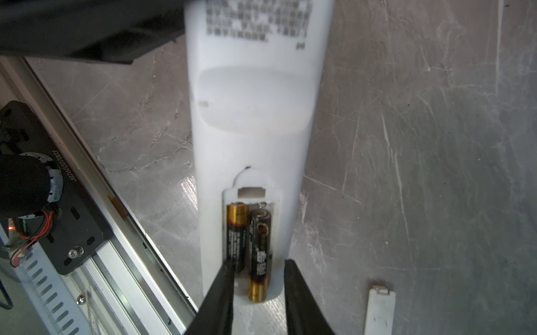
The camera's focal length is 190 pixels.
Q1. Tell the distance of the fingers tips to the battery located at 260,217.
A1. 1.1in

